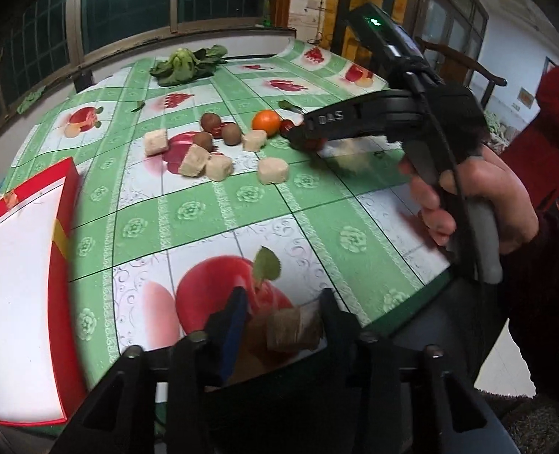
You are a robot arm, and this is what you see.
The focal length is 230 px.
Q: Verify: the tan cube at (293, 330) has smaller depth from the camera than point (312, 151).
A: yes
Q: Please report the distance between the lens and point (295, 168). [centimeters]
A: Around 20.6 centimeters.
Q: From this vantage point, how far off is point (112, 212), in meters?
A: Roughly 0.161 meters from the viewpoint.
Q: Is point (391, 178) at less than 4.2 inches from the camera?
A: no
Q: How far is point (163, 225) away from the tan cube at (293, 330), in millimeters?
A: Looks like 119 millimeters.
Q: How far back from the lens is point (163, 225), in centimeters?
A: Its depth is about 15.6 centimeters.
